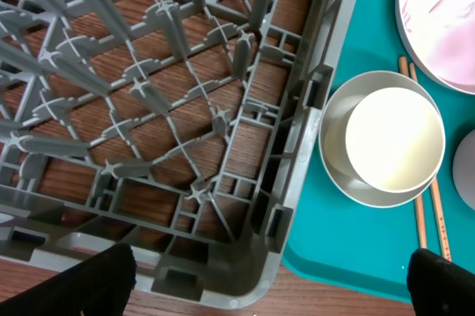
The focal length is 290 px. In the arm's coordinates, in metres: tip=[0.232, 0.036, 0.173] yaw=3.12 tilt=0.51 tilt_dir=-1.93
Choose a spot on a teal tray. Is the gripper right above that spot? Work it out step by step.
Teal tray: at (353, 242)
Going straight down, the gripper lands at: (238, 200)
Offset right in the image ~ 0.117 m
Offset up in the image ~ -0.046 m
Image right, in the arm's axes = (cos(yaw), sin(yaw)) = (cos(3.12), sin(3.12)) = (-1.000, 0.022)
Image up, in the arm's axes = (-sin(yaw), cos(yaw)) = (-0.022, -1.000)
Move = offset right * image right + offset up * image up = 0.117 * (-1.000, 0.022) + (-0.046) * (-0.022, -1.000) = (-0.116, 0.049) m
Target = tip + move = (0.232, 0.036) + (-0.116, 0.049) = (0.116, 0.085) m
Length of the move = sqrt((-0.116)**2 + 0.049**2) = 0.126 m
Lined up (within 0.02 m)? 0.126 >= 0.02, so no
